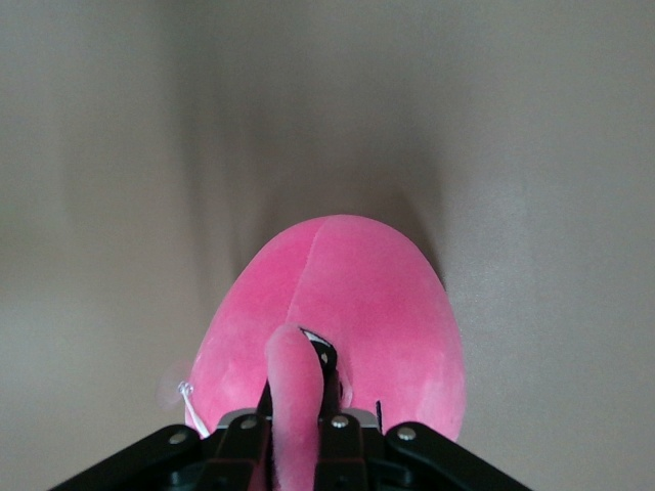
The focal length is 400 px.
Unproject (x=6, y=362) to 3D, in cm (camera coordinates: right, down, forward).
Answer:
(-33.3, 11.9, 40.4)

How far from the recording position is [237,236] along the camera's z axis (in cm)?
32.3

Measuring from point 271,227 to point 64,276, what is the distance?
218 millimetres

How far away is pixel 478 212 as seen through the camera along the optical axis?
0.902ft

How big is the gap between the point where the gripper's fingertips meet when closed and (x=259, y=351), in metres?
0.03

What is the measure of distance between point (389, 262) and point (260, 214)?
141 millimetres

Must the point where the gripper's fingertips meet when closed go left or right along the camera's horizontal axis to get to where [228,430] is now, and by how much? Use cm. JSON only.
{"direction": "left", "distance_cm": 1.9}

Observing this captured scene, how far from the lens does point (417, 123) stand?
0.913ft

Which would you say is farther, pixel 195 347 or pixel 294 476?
pixel 195 347

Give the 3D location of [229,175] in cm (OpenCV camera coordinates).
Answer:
(-8.1, -5.8, 31.8)

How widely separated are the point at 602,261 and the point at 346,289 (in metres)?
0.18

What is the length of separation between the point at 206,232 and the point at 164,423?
0.609 feet

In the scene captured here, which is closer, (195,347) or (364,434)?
(364,434)

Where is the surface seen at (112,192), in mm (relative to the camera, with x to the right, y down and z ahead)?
(-193, -48, 348)

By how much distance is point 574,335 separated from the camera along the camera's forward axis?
0.27 metres

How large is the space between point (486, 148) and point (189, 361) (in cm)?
29.6

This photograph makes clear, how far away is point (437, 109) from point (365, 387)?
195 millimetres

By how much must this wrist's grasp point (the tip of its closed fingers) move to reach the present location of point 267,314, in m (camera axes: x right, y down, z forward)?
(-0.019, -0.027, 0.027)

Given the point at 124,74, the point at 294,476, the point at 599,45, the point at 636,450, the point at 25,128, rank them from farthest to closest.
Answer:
the point at 25,128 → the point at 124,74 → the point at 636,450 → the point at 599,45 → the point at 294,476

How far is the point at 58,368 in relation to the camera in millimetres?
388

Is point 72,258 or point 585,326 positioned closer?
point 585,326

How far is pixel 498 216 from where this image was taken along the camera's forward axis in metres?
0.27

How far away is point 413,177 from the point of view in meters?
0.28

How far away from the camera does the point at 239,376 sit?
0.597 ft

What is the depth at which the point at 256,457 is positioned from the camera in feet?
0.34

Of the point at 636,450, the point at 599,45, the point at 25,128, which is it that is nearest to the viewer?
the point at 599,45

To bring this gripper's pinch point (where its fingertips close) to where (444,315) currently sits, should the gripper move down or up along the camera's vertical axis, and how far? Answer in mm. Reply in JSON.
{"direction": "up", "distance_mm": 23}
